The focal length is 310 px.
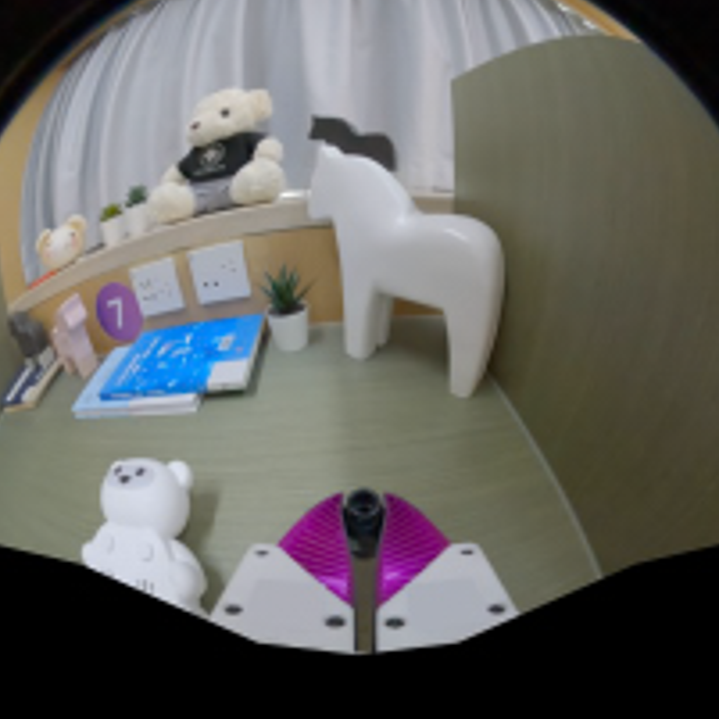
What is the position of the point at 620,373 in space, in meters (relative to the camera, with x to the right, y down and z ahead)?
(0.178, 0.008, 0.156)

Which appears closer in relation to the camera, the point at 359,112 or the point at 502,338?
the point at 502,338

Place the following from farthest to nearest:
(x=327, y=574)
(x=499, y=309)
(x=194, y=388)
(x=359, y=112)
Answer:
1. (x=359, y=112)
2. (x=194, y=388)
3. (x=499, y=309)
4. (x=327, y=574)

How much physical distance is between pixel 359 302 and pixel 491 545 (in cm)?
28.0

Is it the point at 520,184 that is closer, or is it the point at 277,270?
the point at 520,184

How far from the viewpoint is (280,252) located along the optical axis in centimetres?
41.2

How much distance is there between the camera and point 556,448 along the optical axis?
23.4cm

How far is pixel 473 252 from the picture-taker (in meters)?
0.251

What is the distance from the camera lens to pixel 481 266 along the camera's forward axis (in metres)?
0.254

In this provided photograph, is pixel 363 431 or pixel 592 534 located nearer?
pixel 592 534

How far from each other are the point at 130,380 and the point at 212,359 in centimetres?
12.8

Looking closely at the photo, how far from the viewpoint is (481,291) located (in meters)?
0.264

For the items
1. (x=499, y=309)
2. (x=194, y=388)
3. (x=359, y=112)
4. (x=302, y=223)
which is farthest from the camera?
(x=359, y=112)

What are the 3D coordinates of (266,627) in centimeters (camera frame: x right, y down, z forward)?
(-2.4, 6.8, 5.4)

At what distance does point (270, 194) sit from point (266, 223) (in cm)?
4.5

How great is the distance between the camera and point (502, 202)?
0.273 meters

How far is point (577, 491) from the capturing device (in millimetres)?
197

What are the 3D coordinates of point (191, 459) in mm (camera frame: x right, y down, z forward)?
(-167, 98, 267)

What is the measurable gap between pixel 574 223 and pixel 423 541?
23.6cm

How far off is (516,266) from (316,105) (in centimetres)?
63.6

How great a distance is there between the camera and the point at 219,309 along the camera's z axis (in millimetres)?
445

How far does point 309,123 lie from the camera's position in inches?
23.00

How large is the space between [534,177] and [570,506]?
0.954ft
